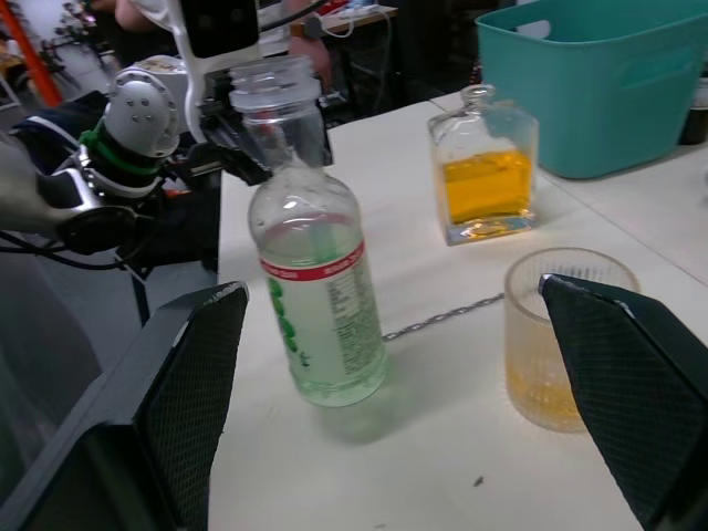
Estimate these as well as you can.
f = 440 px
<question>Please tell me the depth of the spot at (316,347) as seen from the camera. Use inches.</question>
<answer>9.7 in</answer>
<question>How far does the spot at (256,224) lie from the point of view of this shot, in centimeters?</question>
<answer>22.1 cm</answer>
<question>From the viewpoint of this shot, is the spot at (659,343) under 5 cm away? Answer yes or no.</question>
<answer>no</answer>
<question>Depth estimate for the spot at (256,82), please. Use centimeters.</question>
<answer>18.9 cm</answer>
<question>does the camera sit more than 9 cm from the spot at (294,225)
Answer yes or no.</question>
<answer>yes</answer>
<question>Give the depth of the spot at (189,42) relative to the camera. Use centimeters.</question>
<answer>22.9 cm</answer>
